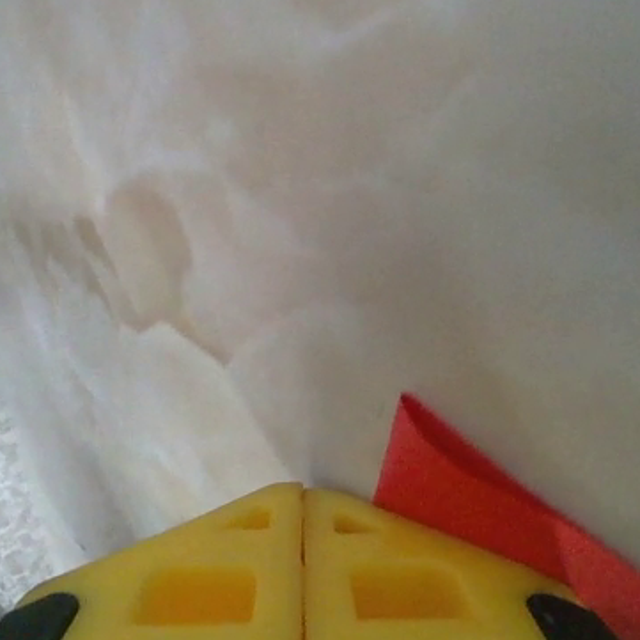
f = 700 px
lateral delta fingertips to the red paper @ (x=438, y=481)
1.3 cm to the right
